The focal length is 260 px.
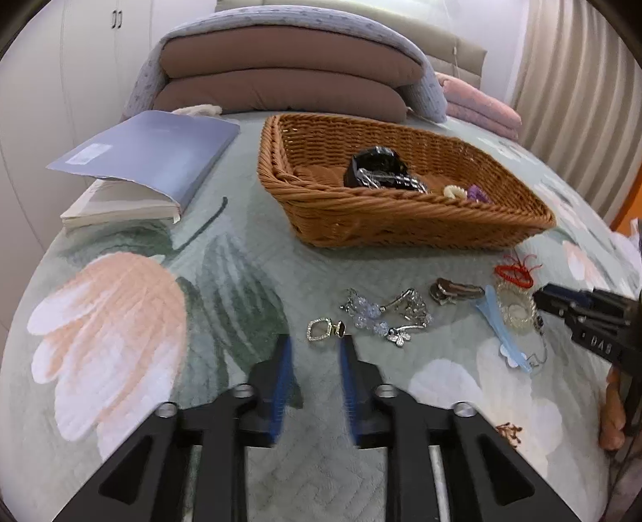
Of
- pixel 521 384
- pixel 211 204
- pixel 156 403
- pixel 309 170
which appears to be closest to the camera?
pixel 156 403

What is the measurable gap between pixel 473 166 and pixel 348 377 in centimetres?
33.4

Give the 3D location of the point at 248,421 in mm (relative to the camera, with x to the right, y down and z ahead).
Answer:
(-22, 49, 65)

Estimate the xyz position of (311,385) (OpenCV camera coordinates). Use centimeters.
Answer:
(-0.5, 6.4, 12.2)

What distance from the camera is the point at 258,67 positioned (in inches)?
17.15

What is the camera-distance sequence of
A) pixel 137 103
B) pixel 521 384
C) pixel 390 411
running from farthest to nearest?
pixel 137 103, pixel 521 384, pixel 390 411

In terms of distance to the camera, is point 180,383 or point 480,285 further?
point 480,285

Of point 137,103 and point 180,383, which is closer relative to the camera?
point 180,383

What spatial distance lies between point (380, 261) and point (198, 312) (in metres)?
0.133

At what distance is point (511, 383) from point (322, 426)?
13.3cm

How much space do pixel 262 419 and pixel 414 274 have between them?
15.5cm

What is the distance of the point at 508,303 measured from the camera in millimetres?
175

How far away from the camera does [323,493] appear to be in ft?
0.268

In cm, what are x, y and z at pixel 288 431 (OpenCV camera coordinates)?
(-1.5, 8.2, 10.3)

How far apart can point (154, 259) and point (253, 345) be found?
0.355ft

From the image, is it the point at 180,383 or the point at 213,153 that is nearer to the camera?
the point at 180,383

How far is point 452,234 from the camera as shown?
0.187 metres

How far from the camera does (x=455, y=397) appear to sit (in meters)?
0.121

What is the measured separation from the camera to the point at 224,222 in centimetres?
20.4

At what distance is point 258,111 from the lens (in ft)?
1.658

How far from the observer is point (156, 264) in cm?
16.4

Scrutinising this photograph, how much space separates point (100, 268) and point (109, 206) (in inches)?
3.23

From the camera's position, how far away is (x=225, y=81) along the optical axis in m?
0.428
